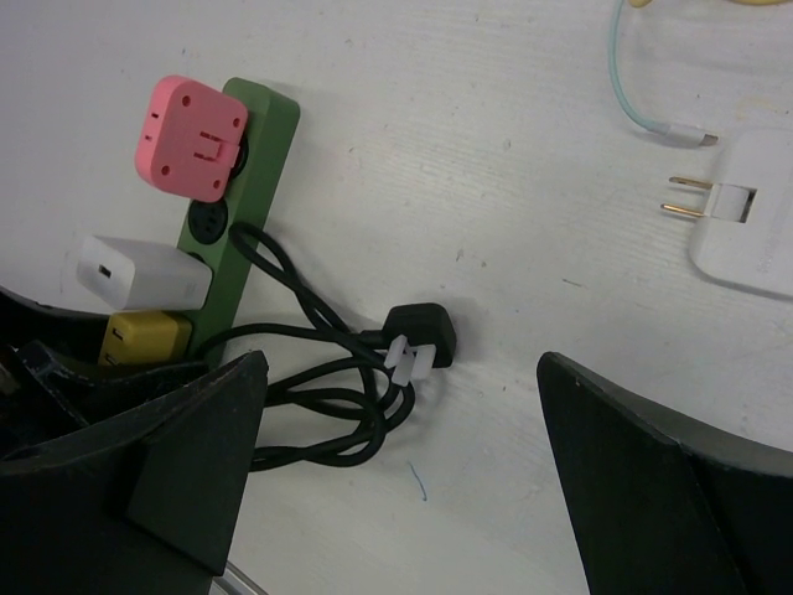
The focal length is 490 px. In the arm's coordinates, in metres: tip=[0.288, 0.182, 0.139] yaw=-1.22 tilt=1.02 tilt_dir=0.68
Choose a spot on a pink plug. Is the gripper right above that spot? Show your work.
Pink plug: pixel (193, 124)
Where the gripper would land: (512, 350)
Gap right in the picture ~ -0.156 m
Gap up in the picture ~ 0.124 m
Picture right, in the arm's axes = (cos(yaw), sin(yaw)) = (cos(-1.22), sin(-1.22)) = (0.344, -0.939)
Picture up, in the arm's axes = (-sin(yaw), cos(yaw)) = (0.939, 0.344)
Move = gap right * picture right + gap up * picture up = -0.156 * (0.344, -0.939) + 0.124 * (0.939, 0.344) = (0.063, 0.189) m
New position = tip + move = (0.288, 0.182) + (0.063, 0.189) = (0.351, 0.371) m
Distance to move = sqrt(0.063**2 + 0.189**2) = 0.199 m
Lined up (within 0.02 m)? 0.199 >= 0.02, so no
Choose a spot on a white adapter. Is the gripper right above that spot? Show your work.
White adapter: pixel (133, 273)
Where the gripper would land: (512, 350)
Gap right in the picture ~ -0.188 m
Gap up in the picture ~ 0.042 m
Picture right, in the arm's axes = (cos(yaw), sin(yaw)) = (cos(-1.22), sin(-1.22)) = (0.344, -0.939)
Picture up, in the arm's axes = (-sin(yaw), cos(yaw)) = (0.939, 0.344)
Move = gap right * picture right + gap up * picture up = -0.188 * (0.344, -0.939) + 0.042 * (0.939, 0.344) = (-0.025, 0.191) m
New position = tip + move = (0.288, 0.182) + (-0.025, 0.191) = (0.263, 0.373) m
Distance to move = sqrt((-0.025)**2 + 0.191**2) = 0.193 m
Lined up (within 0.02 m)? 0.193 >= 0.02, so no
